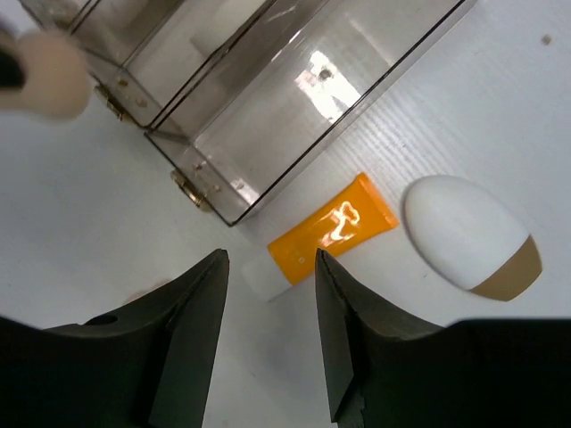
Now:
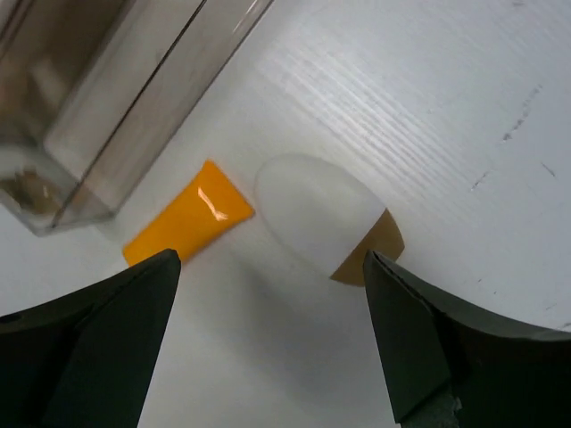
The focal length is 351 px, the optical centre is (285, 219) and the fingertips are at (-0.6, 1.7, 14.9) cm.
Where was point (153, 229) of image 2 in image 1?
[297, 232]
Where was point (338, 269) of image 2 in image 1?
[481, 284]
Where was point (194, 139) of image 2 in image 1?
[345, 152]
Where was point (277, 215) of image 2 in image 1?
[421, 229]
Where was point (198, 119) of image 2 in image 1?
[353, 135]
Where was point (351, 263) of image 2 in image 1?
[494, 279]
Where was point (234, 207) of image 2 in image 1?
[378, 217]
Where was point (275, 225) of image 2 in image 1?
[417, 237]
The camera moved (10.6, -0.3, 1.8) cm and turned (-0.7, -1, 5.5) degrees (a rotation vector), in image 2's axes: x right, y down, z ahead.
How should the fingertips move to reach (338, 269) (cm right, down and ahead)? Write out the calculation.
In image 1: (481, 284)
Lens distortion: small
Without the rotation = (481, 284) rotated by (0.7, 1, -5.5) degrees = (494, 261)
Parallax in x = 494 - 338 = 156 px
Pixels from centre = 494 - 285 = 209 px
Depth = (focal length * move right - pixels from centre * move ahead) / parallax = (351 * 10.6 - 209 * 1.8) / 156 = (3720.6 - 376.2) / 156 = 3344.4 / 156 = 21.4 cm
Right of the camera = (x - centre x) * depth / focal length = (338 - 285) * 21.4 / 351 = 3.2 cm
Down from the camera = (y - centre y) * depth / focal length = (269 - 219) * 21.4 / 351 = 3.0 cm
Offset = (right, down, depth) - fingertips = (3.2, 3.0, 21.4) - (-0.6, 1.7, 14.9) = (3.8, 1.3, 6.5) cm
Between the fingers? no
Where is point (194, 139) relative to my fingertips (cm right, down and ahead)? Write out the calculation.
In image 1: (345, 152)
Lens distortion: small
Without the rotation = (345, 152) rotated by (0.7, 1, -5.5) degrees = (345, 142)
Parallax in x = 345 - 194 = 151 px
Pixels from centre = 345 - 285 = 60 px
Depth = (focal length * move right - pixels from centre * move ahead) / parallax = (351 * 10.6 - 60 * 1.8) / 151 = (3720.6 - 108) / 151 = 3612.6 / 151 = 23.9 cm
Right of the camera = (x - centre x) * depth / focal length = (194 - 285) * 23.9 / 351 = -6.2 cm
Down from the camera = (y - centre y) * depth / focal length = (139 - 219) * 23.9 / 351 = -5.4 cm
Offset = (right, down, depth) - fingertips = (-6.2, -5.4, 23.9) - (-0.6, 1.7, 14.9) = (-5.6, -7.1, 9.0) cm
Between the fingers? no
